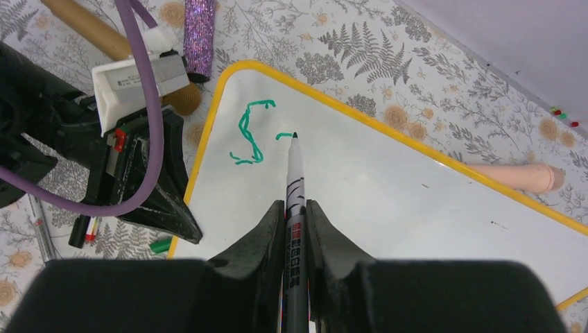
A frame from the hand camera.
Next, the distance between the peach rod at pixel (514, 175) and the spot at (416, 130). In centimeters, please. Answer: 16.2 centimetres
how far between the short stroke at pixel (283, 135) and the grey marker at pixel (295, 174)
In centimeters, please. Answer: 9.0 centimetres
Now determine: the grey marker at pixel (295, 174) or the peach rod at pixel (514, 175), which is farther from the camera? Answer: the peach rod
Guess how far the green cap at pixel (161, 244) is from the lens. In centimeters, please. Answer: 36.6 centimetres
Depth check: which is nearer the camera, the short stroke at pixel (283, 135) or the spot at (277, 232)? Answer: the spot at (277, 232)
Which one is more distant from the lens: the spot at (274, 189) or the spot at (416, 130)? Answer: the spot at (416, 130)
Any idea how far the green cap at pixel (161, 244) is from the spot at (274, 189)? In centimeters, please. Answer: 19.5 centimetres
